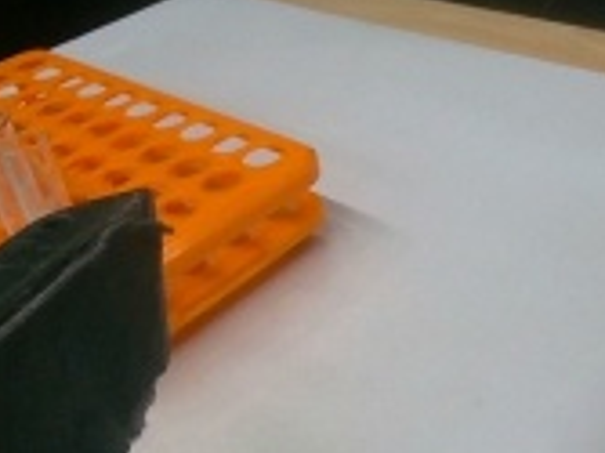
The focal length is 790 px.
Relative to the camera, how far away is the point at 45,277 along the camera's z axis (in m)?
0.07

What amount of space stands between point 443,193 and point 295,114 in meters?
0.13

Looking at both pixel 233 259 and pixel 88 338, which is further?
pixel 233 259

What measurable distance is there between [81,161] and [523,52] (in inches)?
11.98

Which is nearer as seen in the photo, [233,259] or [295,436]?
[295,436]

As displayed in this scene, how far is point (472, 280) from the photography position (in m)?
0.32

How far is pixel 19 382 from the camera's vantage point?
0.07m

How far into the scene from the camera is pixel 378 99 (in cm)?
46.9

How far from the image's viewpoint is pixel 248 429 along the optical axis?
287 mm

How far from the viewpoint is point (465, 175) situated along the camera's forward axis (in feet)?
1.27

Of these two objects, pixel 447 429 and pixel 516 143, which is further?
pixel 516 143

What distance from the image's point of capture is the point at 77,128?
40.3cm

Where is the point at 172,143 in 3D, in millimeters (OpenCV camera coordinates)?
(-56, -38, 370)

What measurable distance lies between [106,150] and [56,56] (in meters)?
0.13

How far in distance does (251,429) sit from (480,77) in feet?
0.89

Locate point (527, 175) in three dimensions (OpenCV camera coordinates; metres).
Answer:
(0.110, -0.025, 0.375)

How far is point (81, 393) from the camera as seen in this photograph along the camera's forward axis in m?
0.08

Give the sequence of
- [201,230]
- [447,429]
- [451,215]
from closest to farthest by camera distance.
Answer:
[447,429] < [201,230] < [451,215]

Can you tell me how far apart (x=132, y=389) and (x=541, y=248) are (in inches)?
10.63

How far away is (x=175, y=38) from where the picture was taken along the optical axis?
0.61 m

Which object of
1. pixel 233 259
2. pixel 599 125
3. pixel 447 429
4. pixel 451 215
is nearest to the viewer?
pixel 447 429

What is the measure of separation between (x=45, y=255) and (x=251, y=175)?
10.00 inches

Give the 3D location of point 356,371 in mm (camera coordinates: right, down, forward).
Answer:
(21, 53, 298)
